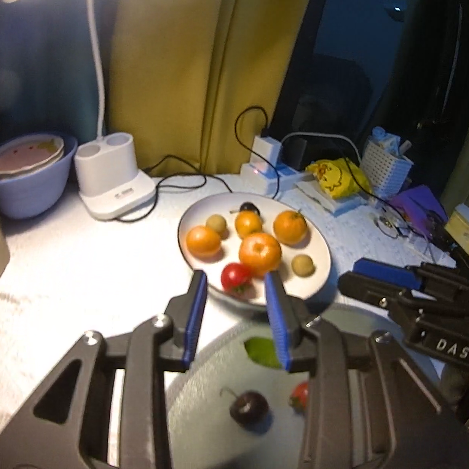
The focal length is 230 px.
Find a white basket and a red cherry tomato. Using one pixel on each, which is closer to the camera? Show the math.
White basket: pixel (387, 172), depth ≈ 42.6 cm
Red cherry tomato: pixel (236, 275), depth ≈ 20.8 cm
Comparison: 20.8 < 42.6
Closer: red cherry tomato
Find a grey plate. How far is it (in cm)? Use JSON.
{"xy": [197, 402], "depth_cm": 13.3}
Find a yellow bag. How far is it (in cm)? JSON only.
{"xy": [334, 176], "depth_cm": 38.3}
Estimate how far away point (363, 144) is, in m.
0.573
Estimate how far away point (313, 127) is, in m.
0.514
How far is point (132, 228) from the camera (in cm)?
26.7
